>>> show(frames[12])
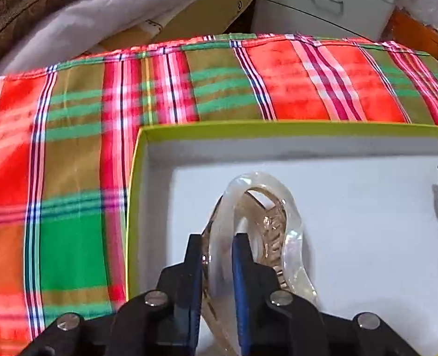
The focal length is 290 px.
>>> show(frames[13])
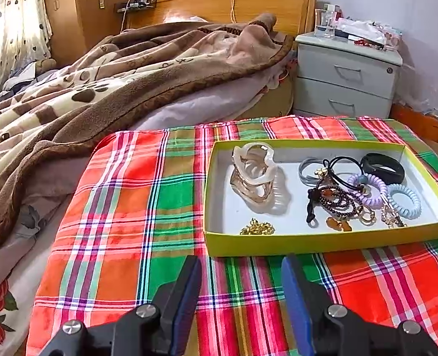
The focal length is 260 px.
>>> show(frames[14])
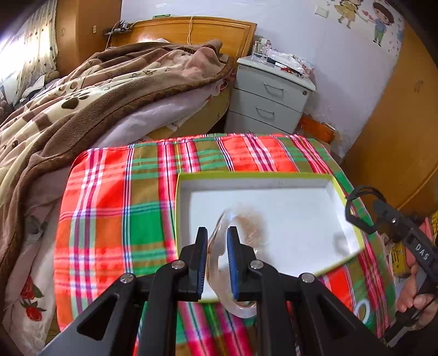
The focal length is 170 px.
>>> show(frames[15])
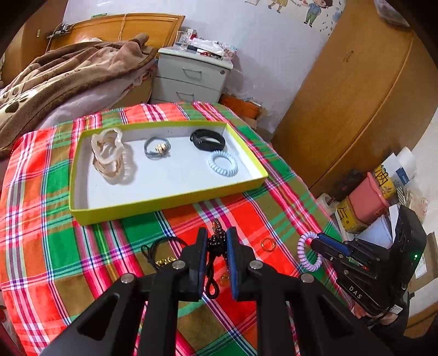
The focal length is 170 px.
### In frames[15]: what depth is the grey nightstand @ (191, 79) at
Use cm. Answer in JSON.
{"result_cm": 75.5}

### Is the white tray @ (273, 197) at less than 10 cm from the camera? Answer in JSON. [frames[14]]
{"result": false}

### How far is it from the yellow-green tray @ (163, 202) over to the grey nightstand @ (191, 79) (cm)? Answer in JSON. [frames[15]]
{"result_cm": 82.6}

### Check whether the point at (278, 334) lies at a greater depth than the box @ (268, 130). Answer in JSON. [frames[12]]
{"result": false}

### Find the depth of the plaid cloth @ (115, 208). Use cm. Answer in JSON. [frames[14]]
{"result_cm": 19.8}

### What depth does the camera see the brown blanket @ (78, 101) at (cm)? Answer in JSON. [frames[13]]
{"result_cm": 70.2}

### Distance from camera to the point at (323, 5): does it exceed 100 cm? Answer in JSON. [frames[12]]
{"result": false}

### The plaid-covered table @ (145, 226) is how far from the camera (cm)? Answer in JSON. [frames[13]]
{"result_cm": 26.1}

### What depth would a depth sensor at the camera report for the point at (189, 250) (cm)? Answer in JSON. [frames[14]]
{"result_cm": 8.9}

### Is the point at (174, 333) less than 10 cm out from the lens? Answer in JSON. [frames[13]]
{"result": true}

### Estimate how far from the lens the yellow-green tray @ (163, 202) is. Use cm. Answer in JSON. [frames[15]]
{"result_cm": 18.7}

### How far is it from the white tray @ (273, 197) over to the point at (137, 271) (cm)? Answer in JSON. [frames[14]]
{"result_cm": 21.7}

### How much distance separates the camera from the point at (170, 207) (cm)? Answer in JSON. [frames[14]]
{"result_cm": 21.6}

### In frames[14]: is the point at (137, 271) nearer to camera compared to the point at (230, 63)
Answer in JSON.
{"result": true}

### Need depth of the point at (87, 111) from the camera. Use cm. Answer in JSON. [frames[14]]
{"result_cm": 30.1}

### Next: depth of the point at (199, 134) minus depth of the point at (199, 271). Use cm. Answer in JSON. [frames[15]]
{"result_cm": 22.8}

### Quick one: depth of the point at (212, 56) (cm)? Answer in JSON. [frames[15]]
{"result_cm": 72.0}

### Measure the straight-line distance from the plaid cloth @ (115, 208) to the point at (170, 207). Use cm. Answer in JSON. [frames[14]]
{"result_cm": 7.9}

